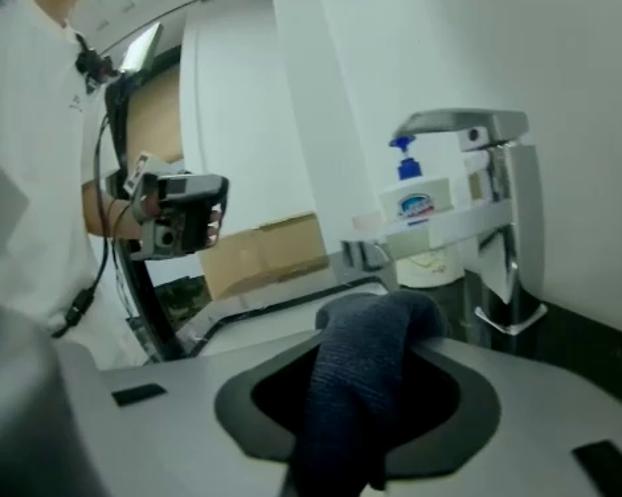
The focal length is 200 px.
Prompt: Point to the dark cloth.
Response: 359,397

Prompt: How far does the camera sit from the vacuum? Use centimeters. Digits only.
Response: Not in this picture

